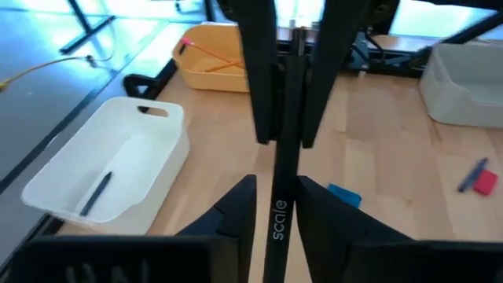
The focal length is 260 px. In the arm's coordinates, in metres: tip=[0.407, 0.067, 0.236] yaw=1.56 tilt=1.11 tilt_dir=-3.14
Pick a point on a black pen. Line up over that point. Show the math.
Black pen: pixel (104, 183)
Where the gripper would land: (277, 188)
Gap right in the image ≈ -0.252 m
Gap up in the image ≈ 0.164 m
Image right, in the arm's axes = (cos(yaw), sin(yaw)) = (cos(1.56), sin(1.56)) = (0.011, 1.000)
Image up, in the arm's axes = (-sin(yaw), cos(yaw)) = (-1.000, 0.011)
Move = gap right * image right + gap up * image up = -0.252 * (0.011, 1.000) + 0.164 * (-1.000, 0.011) = (-0.167, -0.250) m
New position = tip + move = (0.407, 0.067) + (-0.167, -0.250) = (0.240, -0.183) m
Distance to move = sqrt((-0.167)^2 + (-0.250)^2) = 0.301 m
Lined up before moving (within 0.02 m)? 0.301 >= 0.02, so no
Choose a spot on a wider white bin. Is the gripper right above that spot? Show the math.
Wider white bin: pixel (130, 142)
Where the gripper would land: (277, 188)
Gap right in the image ≈ -0.238 m
Gap up in the image ≈ 0.249 m
Image right, in the arm's axes = (cos(yaw), sin(yaw)) = (cos(1.56), sin(1.56)) = (0.011, 1.000)
Image up, in the arm's axes = (-sin(yaw), cos(yaw)) = (-1.000, 0.011)
Move = gap right * image right + gap up * image up = -0.238 * (0.011, 1.000) + 0.249 * (-1.000, 0.011) = (-0.252, -0.235) m
New position = tip + move = (0.407, 0.067) + (-0.252, -0.235) = (0.155, -0.168) m
Distance to move = sqrt((-0.252)^2 + (-0.235)^2) = 0.345 m
Lined up (within 0.02 m)? 0.345 >= 0.02, so no
